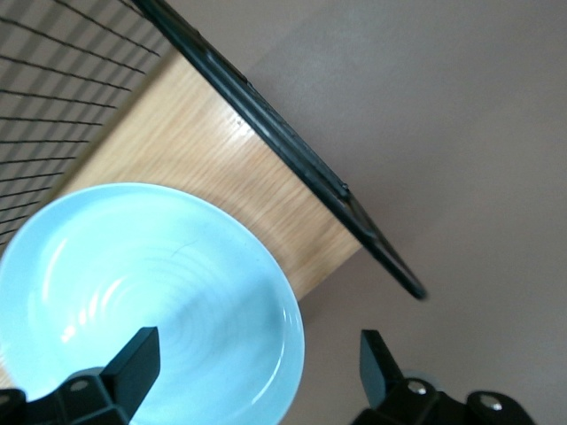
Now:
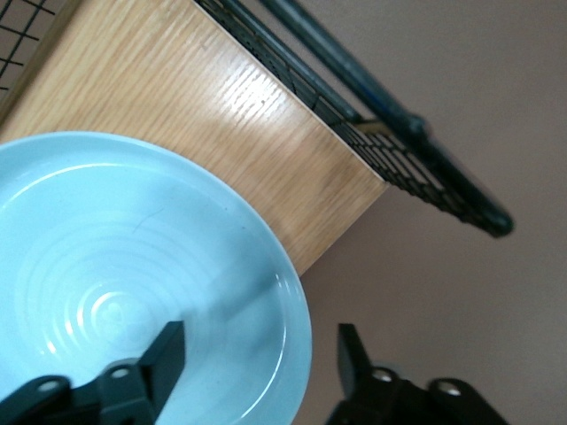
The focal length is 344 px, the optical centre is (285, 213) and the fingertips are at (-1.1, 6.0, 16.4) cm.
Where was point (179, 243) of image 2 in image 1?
[206, 268]
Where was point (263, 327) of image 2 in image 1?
[266, 339]
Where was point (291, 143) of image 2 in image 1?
[299, 198]
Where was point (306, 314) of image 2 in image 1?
[302, 333]
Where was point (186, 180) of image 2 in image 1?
[216, 220]
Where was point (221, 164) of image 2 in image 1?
[243, 210]
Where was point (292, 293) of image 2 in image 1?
[291, 314]
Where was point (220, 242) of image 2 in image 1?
[238, 269]
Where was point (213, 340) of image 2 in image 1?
[226, 345]
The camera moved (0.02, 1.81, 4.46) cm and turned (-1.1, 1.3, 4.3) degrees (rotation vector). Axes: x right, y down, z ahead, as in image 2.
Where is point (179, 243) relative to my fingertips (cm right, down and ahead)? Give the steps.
In image 1: (206, 268)
Lens distortion: small
Corrected for the turn = (206, 268) rotated by (1.1, -1.3, -4.3) degrees = (202, 268)
Shift in y = 268 - 243 = 25 px
Pixels from centre = 268 - 213 = 55 px
Depth = (focal length · move down - pixels from centre · move ahead) / shift = (344 · 1.81 - 55 · 4.46) / 25 = (622.64 - 245.3) / 25 = 377.34 / 25 = 15.1 cm
Right of the camera = (x - centre x) · depth / focal length = (179 - 285) · 15.1 / 344 = -4.7 cm
Down from the camera = (y - centre y) · depth / focal length = (243 - 213) · 15.1 / 344 = 1.3 cm
From the fingertips = (right, down, depth) - fingertips = (-4.7, 1.3, 15.1) - (-1.1, 6.0, 16.4) = (-3.6, -4.7, -1.3) cm
Would closing now pinch that exact spot? no
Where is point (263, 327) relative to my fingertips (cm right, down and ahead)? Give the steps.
In image 1: (266, 339)
Lens distortion: small
Corrected for the turn = (266, 339) rotated by (1.1, -1.3, -4.3) degrees = (268, 333)
Shift in y = 333 - 327 = 6 px, too small to triangulate
Depth ≈ 16.7 cm
Right of the camera = (x - centre x) · depth / focal length = (263 - 285) · 16.7 / 344 = -1.1 cm
Down from the camera = (y - centre y) · depth / focal length = (327 - 213) · 16.7 / 344 = 5.5 cm
From the fingertips = (right, down, depth) - fingertips = (-1.1, 5.5, 16.7) - (-1.1, 6.0, 16.4) = (0.0, -0.5, 0.3) cm
Would closing now pinch that exact spot? yes
